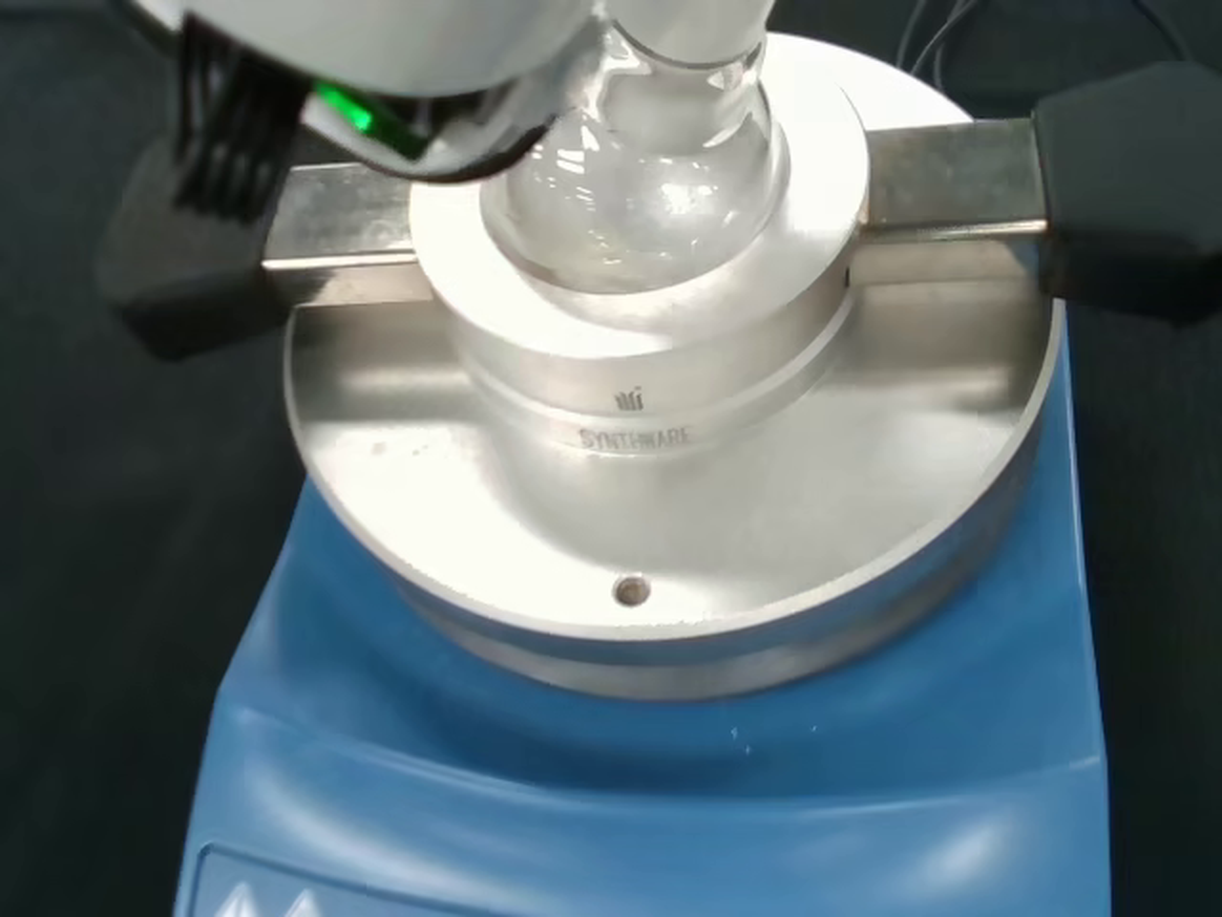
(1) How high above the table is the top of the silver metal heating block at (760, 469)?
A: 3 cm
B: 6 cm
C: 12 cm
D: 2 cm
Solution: C
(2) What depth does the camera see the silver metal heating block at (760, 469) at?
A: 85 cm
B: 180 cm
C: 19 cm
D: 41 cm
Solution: C
